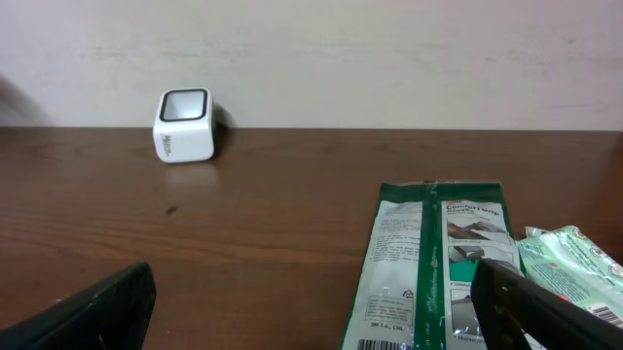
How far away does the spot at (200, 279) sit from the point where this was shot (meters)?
0.308 meters

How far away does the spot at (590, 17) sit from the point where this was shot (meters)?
0.487 meters

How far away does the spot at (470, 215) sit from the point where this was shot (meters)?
0.313 meters

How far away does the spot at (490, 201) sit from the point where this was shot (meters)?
0.333 meters

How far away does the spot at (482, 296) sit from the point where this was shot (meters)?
0.090 meters

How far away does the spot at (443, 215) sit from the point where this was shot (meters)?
0.323 meters

